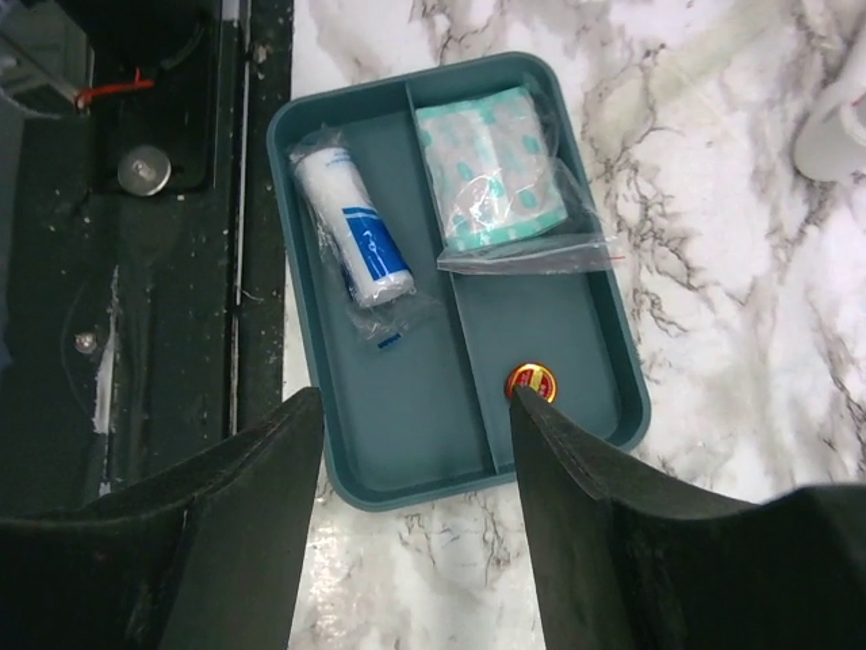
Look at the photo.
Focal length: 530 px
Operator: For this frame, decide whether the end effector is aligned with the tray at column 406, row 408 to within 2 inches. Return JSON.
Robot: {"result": false}
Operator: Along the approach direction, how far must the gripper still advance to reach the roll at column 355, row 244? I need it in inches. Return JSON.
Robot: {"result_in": 4.7}
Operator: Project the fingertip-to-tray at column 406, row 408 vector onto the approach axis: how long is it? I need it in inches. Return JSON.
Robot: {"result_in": 2.6}
